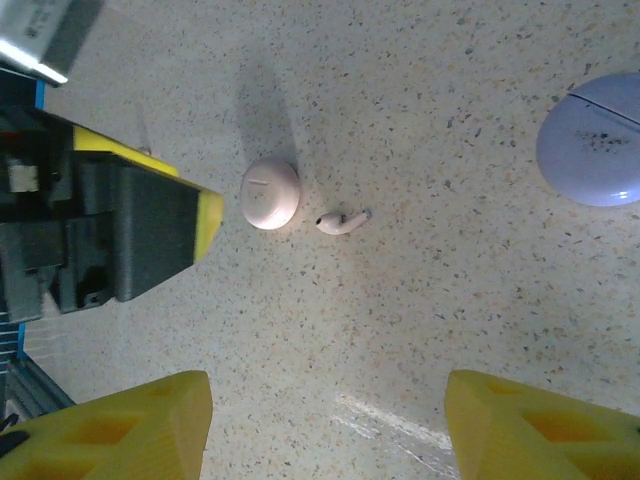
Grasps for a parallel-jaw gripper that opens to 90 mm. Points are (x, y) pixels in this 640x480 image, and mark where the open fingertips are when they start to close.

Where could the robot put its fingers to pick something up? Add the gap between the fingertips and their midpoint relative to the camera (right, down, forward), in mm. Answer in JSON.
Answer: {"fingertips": [[337, 264], [338, 183]], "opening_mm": 49, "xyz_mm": [10, -13, 241]}

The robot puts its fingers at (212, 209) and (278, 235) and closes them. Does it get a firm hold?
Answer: No

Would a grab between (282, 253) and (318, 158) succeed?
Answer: No

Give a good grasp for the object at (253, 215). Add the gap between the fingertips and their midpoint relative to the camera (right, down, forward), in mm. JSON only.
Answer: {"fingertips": [[268, 244], [286, 144]], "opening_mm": 71, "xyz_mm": [-31, -34, 274]}

